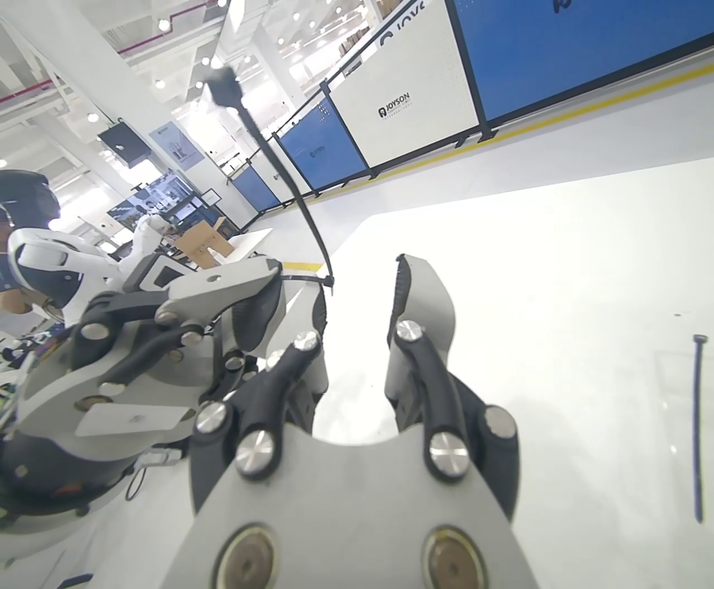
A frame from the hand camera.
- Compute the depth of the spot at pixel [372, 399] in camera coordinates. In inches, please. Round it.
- Approximately 12 inches.
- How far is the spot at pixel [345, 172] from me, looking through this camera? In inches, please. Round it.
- The depth is 129 inches.
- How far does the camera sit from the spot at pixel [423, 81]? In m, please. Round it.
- Close to 2.07 meters.
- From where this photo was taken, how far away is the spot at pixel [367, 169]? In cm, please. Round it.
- About 305 centimeters.
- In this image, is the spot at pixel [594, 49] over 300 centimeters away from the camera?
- nope
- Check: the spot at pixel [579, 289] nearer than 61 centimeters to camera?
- yep
